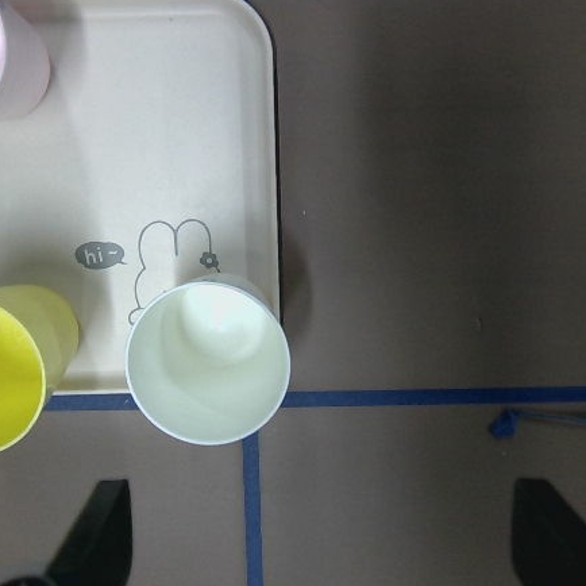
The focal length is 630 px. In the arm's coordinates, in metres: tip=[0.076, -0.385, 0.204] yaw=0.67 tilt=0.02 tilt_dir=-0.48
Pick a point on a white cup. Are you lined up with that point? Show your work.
White cup: pixel (208, 355)
Going straight down, the gripper lands at: (300, 319)
Error right in the image ≈ -0.053 m
Error up in the image ≈ -0.019 m
Image right, in the arm's axes = (cos(yaw), sin(yaw)) = (cos(0.67), sin(0.67)) = (0.784, 0.621)
Image up, in the arm's axes = (-sin(yaw), cos(yaw)) = (-0.621, 0.784)
Move = error right * image right + error up * image up = -0.053 * (0.784, 0.621) + (-0.019) * (-0.621, 0.784) = (-0.030, -0.048) m
Target = tip + move = (0.076, -0.385) + (-0.030, -0.048) = (0.046, -0.433) m
Length of the move = sqrt((-0.030)^2 + (-0.048)^2) = 0.057 m
Lined up (within 0.02 m)? 0.057 >= 0.02, so no
